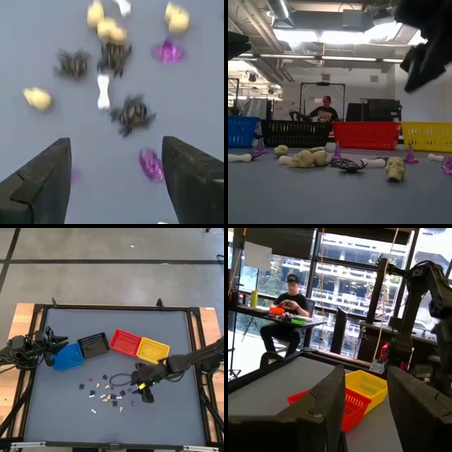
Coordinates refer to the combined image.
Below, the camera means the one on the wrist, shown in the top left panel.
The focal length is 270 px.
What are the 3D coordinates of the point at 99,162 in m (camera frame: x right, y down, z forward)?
(-0.010, 0.037, 0.200)

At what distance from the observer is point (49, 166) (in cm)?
7.6

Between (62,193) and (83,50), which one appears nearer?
(62,193)

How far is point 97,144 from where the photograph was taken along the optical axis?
20.3 cm

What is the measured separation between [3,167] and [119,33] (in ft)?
0.465

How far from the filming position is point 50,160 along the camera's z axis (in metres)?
0.081

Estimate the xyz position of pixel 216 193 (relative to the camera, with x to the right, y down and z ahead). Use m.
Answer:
(0.026, 0.021, 0.071)

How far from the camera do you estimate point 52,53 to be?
231 millimetres

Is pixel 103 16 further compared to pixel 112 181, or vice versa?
pixel 103 16

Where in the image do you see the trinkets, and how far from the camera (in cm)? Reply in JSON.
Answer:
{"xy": [111, 57], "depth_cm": 21.8}

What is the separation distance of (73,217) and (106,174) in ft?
0.127

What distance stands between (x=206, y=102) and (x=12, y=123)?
6.01 inches

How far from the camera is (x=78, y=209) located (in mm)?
193

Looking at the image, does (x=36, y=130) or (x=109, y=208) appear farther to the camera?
(x=36, y=130)

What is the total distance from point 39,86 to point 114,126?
0.240 ft

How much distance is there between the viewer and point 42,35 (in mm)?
237

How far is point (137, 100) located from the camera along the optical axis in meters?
0.208

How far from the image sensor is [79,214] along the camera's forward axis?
19.2cm
